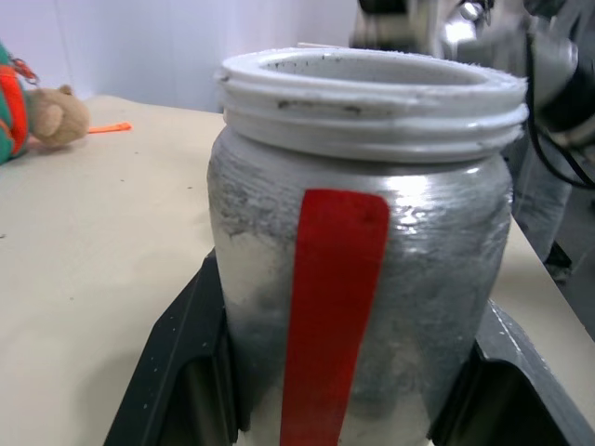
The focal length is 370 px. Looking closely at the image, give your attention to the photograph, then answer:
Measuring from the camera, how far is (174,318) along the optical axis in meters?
0.065

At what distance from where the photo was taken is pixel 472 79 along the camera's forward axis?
0.065 m

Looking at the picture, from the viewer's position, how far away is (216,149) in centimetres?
6.4

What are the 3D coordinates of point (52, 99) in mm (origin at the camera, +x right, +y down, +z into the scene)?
(-274, -140, 400)

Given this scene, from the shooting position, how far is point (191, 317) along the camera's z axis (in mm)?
65

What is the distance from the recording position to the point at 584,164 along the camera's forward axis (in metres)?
0.329

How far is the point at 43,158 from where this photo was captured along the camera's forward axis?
0.425 meters

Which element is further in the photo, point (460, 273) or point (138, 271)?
point (138, 271)

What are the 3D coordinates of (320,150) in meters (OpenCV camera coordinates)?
(0.003, -0.011, 0.054)

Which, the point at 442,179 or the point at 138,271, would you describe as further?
the point at 138,271

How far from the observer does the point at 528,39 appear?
27.3 cm

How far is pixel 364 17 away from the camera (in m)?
0.267

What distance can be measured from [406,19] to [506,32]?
0.085 meters

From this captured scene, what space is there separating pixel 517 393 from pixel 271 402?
0.040 metres

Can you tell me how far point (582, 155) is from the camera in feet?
1.052

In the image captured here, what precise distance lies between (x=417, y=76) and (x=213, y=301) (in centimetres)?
5.8

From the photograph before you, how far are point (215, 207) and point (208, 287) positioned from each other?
0.061ft

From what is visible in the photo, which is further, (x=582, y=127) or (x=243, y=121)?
(x=582, y=127)

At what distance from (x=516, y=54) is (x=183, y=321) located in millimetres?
320

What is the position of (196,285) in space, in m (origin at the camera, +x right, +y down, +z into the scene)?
(-0.020, 0.012, 0.072)

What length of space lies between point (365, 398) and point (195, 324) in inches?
1.21
